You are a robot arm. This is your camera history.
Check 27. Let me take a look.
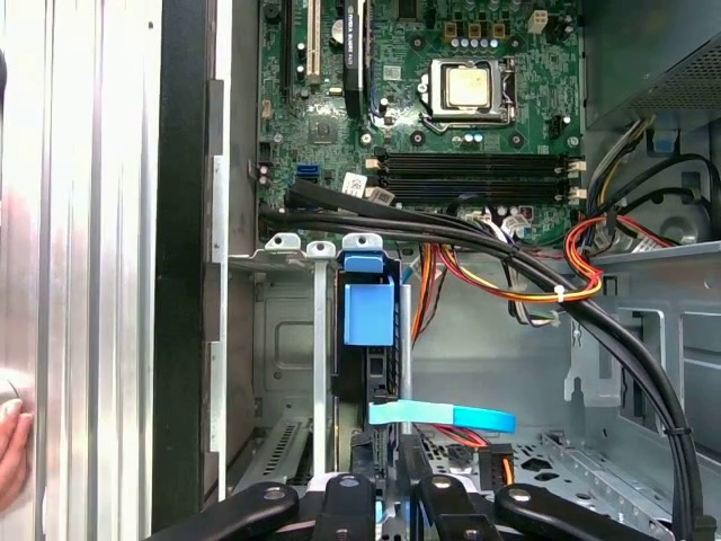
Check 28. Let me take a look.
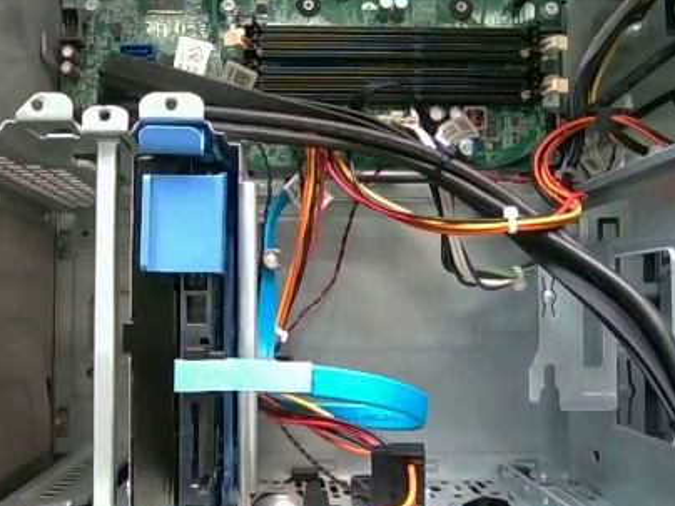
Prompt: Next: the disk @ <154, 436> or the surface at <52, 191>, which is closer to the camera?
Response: The disk @ <154, 436>, it seems.

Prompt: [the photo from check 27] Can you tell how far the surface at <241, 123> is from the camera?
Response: I'd estimate 29.6 cm.

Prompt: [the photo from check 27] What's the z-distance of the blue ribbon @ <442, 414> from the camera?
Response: Roughly 18.1 cm from the viewpoint.

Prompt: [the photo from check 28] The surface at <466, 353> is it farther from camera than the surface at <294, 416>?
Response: yep

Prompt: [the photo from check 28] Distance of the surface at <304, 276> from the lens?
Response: Around 33.3 cm.

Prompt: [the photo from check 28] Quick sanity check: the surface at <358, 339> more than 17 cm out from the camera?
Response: yep

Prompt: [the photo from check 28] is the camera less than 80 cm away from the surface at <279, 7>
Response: yep

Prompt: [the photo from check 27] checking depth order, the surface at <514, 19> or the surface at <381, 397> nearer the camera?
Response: It's the surface at <381, 397>.

